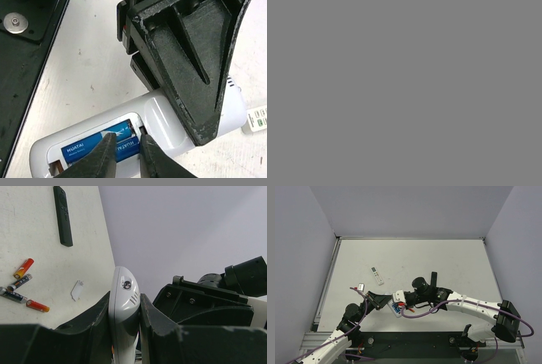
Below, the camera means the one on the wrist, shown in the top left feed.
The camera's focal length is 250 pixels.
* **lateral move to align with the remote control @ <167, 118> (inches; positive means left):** -0.9
